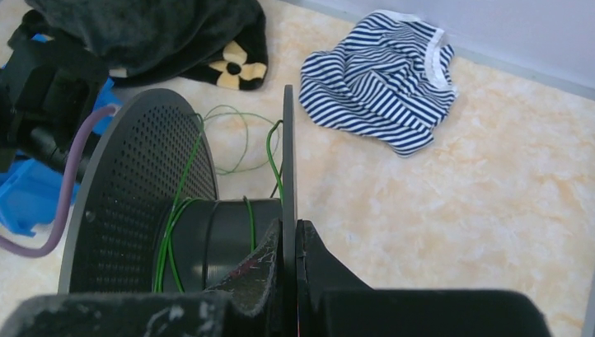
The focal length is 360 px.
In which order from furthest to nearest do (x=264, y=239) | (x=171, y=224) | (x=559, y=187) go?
(x=559, y=187) → (x=171, y=224) → (x=264, y=239)

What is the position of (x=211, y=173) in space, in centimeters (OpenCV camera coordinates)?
(-5.5, 0.3, 22.8)

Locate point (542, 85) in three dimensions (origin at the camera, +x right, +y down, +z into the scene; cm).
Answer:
(38.9, -13.2, 55.3)

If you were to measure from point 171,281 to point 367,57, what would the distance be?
49.3 centimetres

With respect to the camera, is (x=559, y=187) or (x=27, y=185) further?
(x=559, y=187)

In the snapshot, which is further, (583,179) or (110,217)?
(583,179)

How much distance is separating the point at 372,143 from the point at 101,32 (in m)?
0.428

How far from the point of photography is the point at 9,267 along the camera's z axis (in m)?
0.522

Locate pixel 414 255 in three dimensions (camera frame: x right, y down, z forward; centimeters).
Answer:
(16.0, 11.8, 48.0)

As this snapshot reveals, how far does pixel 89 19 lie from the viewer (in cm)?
49.6

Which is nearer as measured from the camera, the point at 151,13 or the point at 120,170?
the point at 120,170

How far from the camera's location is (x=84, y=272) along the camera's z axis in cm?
11.0

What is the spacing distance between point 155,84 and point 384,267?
473 millimetres

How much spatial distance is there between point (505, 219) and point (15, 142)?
581 millimetres

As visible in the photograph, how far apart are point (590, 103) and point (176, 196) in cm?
63.5

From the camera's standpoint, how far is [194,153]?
20.1cm

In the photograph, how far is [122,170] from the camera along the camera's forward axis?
0.134 meters

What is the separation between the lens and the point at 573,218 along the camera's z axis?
47.9 cm

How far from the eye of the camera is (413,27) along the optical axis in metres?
0.604

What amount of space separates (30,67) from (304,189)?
344 millimetres

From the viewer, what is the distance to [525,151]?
0.518 metres

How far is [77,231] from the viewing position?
0.108m

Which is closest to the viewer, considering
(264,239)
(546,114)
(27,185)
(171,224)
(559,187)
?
(264,239)
